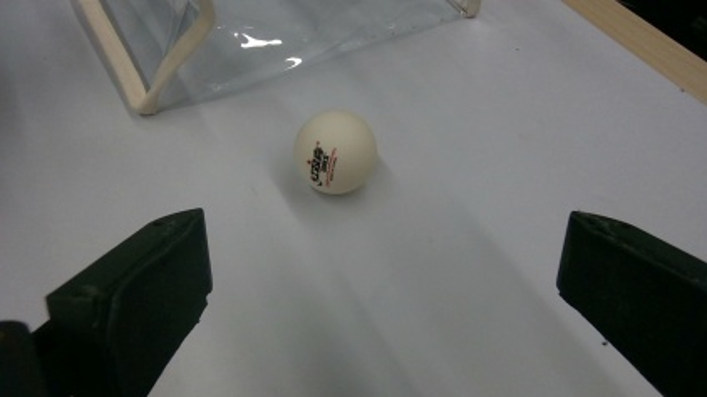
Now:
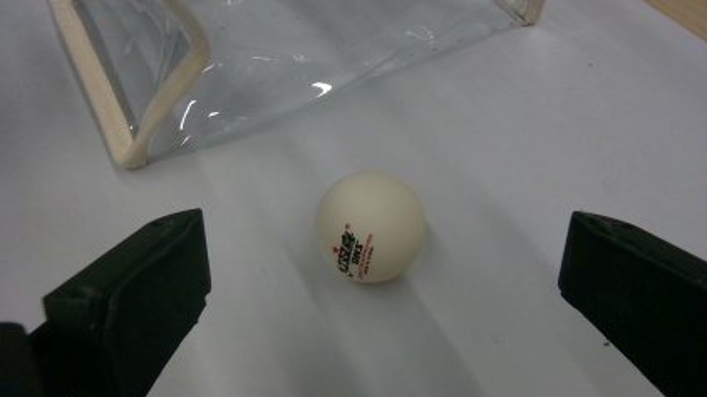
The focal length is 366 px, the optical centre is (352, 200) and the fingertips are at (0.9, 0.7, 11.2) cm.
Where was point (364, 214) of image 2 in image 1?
[330, 134]
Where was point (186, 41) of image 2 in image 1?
[195, 9]
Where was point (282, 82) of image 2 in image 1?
[268, 53]
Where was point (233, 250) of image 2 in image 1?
[229, 174]
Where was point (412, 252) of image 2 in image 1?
[368, 170]
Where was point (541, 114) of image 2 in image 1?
[476, 86]
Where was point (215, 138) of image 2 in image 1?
[213, 94]
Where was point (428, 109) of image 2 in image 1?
[386, 78]
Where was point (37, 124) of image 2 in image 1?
[62, 80]
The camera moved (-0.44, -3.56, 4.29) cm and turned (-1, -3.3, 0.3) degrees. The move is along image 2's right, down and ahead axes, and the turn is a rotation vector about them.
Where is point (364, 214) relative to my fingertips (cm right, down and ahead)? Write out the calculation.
Match in image 1: (330, 134)
Lens distortion: small
Corrected for the turn = (330, 134) rotated by (1, 3.3, -0.3) degrees = (351, 128)
Disparity in y = 128 - 214 = -86 px
Pixels from centre = 128 - 200 = -72 px
Depth = (focal length * move down - pixels from centre * move ahead) / disparity = (366 * (-3.56) - (-72) * 4.29) / (-86) = (-1302.96 - (-308.88)) / (-86) = -994.08 / (-86) = 11.6 cm
Right of the camera = (x - centre x) * depth / focal length = (364 - 352) * 11.6 / 366 = 0.4 cm
Down from the camera = (y - centre y) * depth / focal length = (214 - 200) * 11.6 / 366 = 0.4 cm
From the fingertips = (right, down, depth) - fingertips = (0.4, 0.4, 11.6) - (0.9, 0.7, 11.2) = (-0.5, -0.3, 0.4) cm
If I closed now, would that point be between the fingertips? yes
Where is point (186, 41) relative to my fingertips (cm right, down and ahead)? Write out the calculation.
Match in image 1: (195, 9)
Lens distortion: small
Corrected for the turn = (195, 9) rotated by (1, 3.3, -0.3) degrees = (217, 6)
Disparity in y = 6 - 41 = -35 px
Pixels from centre = 6 - 200 = -194 px
Depth = (focal length * move down - pixels from centre * move ahead) / disparity = (366 * (-3.56) - (-194) * 4.29) / (-35) = (-1302.96 - (-832.26)) / (-35) = -470.7 / (-35) = 13.4 cm
Right of the camera = (x - centre x) * depth / focal length = (186 - 352) * 13.4 / 366 = -6.1 cm
Down from the camera = (y - centre y) * depth / focal length = (41 - 200) * 13.4 / 366 = -5.8 cm
From the fingertips = (right, down, depth) - fingertips = (-6.1, -5.8, 13.4) - (0.9, 0.7, 11.2) = (-7.0, -6.5, 2.2) cm
If I closed now, would that point be between the fingertips? no
